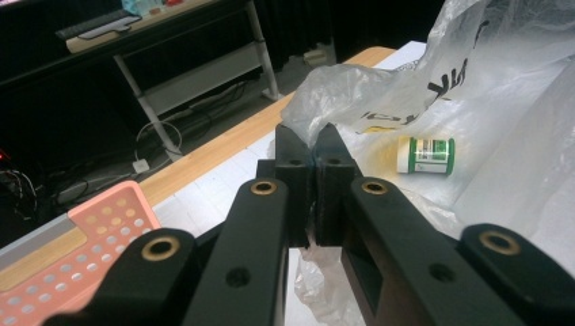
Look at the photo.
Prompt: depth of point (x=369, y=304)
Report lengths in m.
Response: 0.069 m

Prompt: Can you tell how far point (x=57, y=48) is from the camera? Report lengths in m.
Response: 1.279 m

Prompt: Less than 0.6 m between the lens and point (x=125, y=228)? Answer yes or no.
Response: Yes

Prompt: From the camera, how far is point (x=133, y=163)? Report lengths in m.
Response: 1.630 m

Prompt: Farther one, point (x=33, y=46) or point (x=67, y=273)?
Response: Point (x=33, y=46)

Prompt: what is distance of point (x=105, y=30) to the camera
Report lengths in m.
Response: 1.023 m

